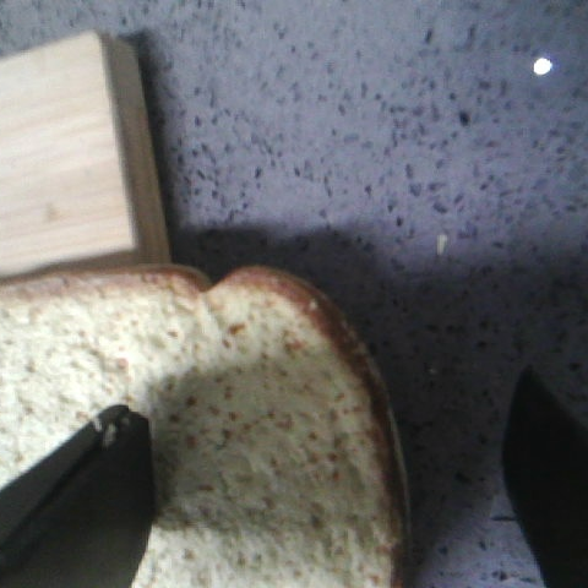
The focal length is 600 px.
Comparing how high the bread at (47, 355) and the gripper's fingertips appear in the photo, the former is higher.
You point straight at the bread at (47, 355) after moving 6 centimetres to the left and 1 centimetre up.
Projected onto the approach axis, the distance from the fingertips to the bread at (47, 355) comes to 2 centimetres.
